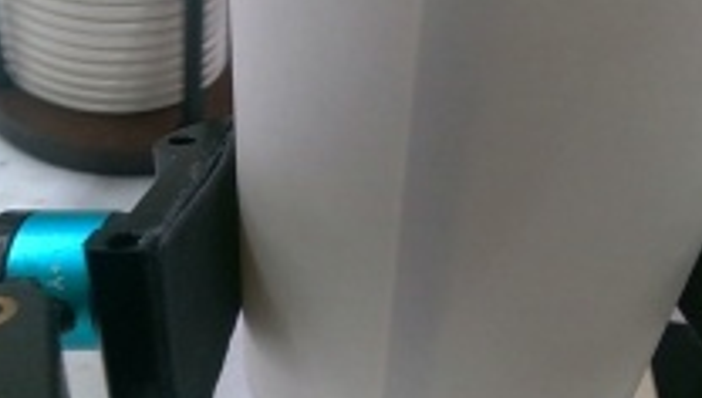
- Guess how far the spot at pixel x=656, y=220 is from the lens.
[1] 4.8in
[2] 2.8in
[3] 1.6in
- [2] 2.8in
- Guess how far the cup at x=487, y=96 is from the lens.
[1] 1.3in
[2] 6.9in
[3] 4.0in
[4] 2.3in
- [4] 2.3in
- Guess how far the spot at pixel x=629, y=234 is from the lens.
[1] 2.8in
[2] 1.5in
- [1] 2.8in
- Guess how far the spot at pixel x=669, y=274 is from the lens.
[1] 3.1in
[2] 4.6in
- [1] 3.1in
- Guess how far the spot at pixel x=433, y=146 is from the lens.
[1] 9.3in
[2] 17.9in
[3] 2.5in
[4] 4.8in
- [3] 2.5in
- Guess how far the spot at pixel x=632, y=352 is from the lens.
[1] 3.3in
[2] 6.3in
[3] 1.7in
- [1] 3.3in
